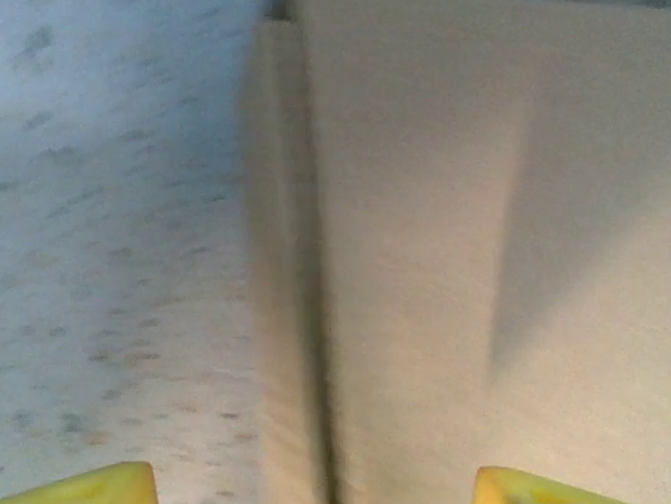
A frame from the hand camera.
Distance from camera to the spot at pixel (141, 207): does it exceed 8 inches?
no
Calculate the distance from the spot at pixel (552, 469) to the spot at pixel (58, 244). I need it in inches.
4.5 inches
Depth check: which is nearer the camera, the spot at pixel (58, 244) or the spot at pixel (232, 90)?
the spot at pixel (58, 244)
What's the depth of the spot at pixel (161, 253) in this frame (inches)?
5.7 inches
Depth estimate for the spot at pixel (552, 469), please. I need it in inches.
4.2 inches
